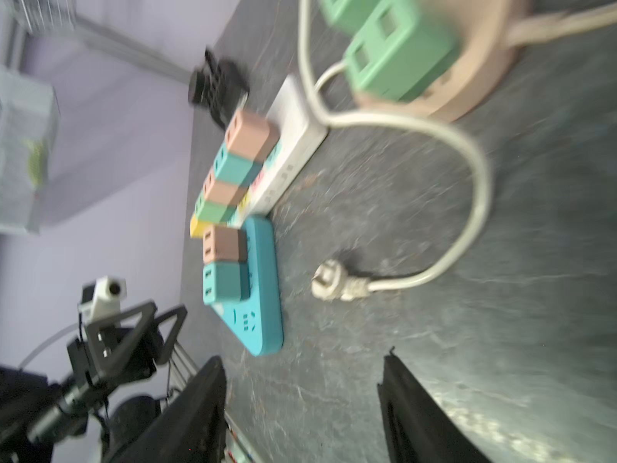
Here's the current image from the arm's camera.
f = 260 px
Where along the depth axis is the surface at x=427, y=422, counting from the camera (centimeters)? A rough figure will do. Format: JSON
=> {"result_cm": 7}
In this picture, how far from the camera is the surface at x=507, y=75 (centimeters)? A rough figure will do. Format: JSON
=> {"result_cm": 15}
Camera distance of the surface at x=354, y=191 (centimeters)? A rough figure will do. Format: JSON
=> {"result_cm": 23}
